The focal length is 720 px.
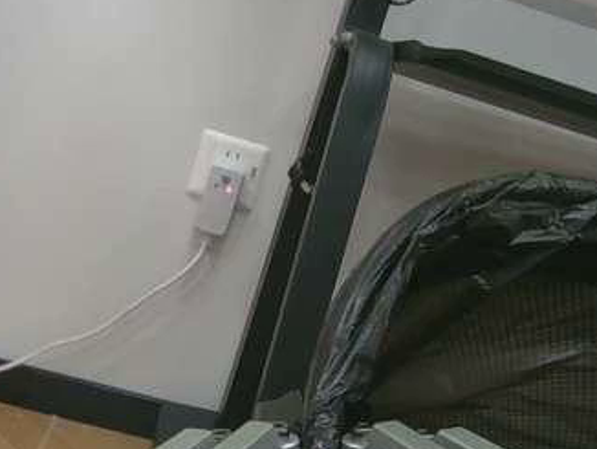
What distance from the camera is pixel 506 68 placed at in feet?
1.992

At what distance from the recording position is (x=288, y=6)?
2.879 ft

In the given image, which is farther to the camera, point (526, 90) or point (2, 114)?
point (2, 114)

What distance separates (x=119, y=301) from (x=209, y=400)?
18.5cm

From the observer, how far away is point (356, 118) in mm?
652

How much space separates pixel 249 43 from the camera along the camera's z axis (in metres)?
0.884

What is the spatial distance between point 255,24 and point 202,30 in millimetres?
65

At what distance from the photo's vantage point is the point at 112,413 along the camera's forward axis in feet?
3.174

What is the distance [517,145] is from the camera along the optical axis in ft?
3.059

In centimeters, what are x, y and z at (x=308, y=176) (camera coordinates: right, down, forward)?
(1.0, -4.9, 75.5)

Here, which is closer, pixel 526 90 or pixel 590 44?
pixel 526 90

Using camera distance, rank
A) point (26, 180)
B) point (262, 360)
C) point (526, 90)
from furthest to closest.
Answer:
point (26, 180)
point (262, 360)
point (526, 90)

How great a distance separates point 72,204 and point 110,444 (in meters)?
0.322

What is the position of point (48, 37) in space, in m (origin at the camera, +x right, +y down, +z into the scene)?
(-0.302, -0.225, 0.864)

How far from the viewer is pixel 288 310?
2.130ft

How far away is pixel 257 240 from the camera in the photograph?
0.936 m

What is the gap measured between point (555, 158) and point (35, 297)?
2.299ft

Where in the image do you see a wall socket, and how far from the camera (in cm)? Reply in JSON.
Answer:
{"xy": [235, 149], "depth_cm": 90.1}
